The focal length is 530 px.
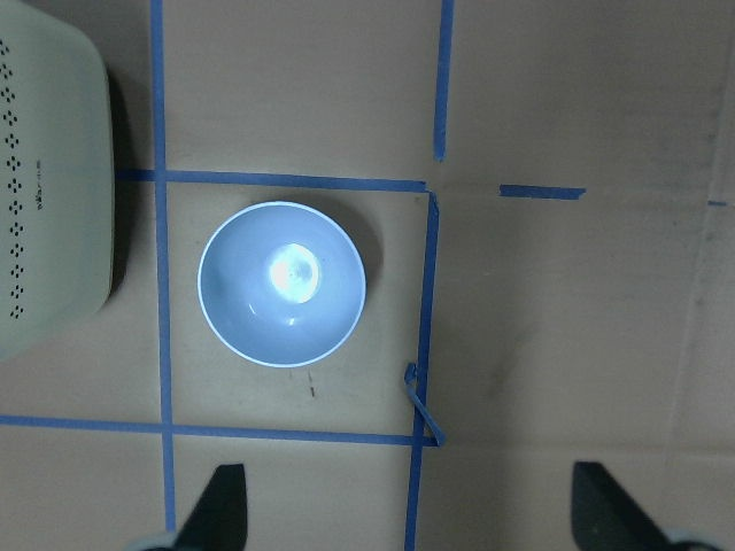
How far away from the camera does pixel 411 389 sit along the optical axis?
19.44 inches

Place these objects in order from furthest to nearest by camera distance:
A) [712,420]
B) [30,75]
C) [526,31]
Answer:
[712,420], [526,31], [30,75]

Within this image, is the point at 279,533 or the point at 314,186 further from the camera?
the point at 279,533

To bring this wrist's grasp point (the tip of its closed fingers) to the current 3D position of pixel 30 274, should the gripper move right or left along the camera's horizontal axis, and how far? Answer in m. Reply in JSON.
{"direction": "left", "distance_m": 0.235}

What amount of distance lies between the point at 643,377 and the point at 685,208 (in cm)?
15.7

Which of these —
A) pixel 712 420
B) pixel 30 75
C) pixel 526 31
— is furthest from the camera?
pixel 712 420

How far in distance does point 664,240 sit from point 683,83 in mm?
132

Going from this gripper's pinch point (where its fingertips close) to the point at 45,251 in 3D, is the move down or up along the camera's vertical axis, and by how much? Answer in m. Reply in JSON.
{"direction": "up", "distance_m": 0.074}

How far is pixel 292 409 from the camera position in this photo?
503 millimetres

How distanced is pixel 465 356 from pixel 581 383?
111mm

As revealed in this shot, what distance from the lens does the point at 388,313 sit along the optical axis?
1.588 feet

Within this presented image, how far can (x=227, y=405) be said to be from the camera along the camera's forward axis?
1.651 feet

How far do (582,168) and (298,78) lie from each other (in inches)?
9.95

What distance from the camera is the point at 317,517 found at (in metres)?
0.524

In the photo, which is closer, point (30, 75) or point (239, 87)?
point (30, 75)

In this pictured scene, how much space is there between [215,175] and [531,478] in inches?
16.06

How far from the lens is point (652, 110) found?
444mm

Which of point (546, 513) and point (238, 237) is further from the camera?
point (546, 513)

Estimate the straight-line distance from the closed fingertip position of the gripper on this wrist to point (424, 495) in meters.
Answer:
0.392

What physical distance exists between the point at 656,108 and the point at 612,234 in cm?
11.0

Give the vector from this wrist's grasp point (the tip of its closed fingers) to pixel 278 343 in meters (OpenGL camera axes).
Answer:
(-0.092, -0.001, -0.295)

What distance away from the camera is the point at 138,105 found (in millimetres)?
449

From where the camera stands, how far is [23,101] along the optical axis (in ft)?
1.082

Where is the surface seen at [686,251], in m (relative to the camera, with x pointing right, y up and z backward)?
(0.276, 0.020, -0.466)

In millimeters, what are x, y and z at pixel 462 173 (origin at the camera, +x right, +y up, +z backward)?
(77, 87, -457)

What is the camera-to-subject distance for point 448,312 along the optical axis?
48.2 cm

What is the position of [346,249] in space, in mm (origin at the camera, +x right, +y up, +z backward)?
(-22, 21, -440)
